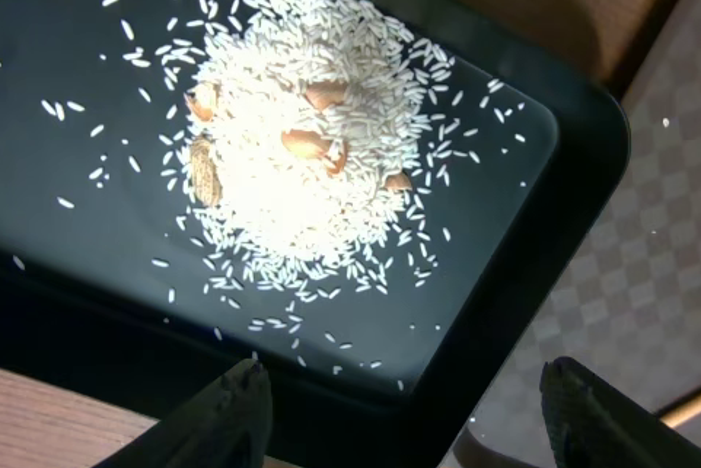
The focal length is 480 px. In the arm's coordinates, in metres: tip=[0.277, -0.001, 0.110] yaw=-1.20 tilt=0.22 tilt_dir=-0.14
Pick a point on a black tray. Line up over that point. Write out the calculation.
Black tray: pixel (54, 322)
Spot straight below the gripper: (372, 225)
Gap right in the picture ≈ -0.131 m
Gap up in the picture ≈ -0.036 m
Picture right, in the arm's axes = (cos(yaw), sin(yaw)) = (cos(-1.20), sin(-1.20)) = (0.362, -0.932)
Picture up, in the arm's axes = (-sin(yaw), cos(yaw)) = (0.932, 0.362)
Move = gap right * picture right + gap up * picture up = -0.131 * (0.362, -0.932) + (-0.036) * (0.932, 0.362) = (-0.081, 0.109) m
Goal = tip + move = (0.277, -0.001) + (-0.081, 0.109) = (0.196, 0.108) m
Distance to move = sqrt((-0.081)^2 + 0.109^2) = 0.136 m
Lined up already (within 0.02 m)? 0.136 >= 0.02, so no
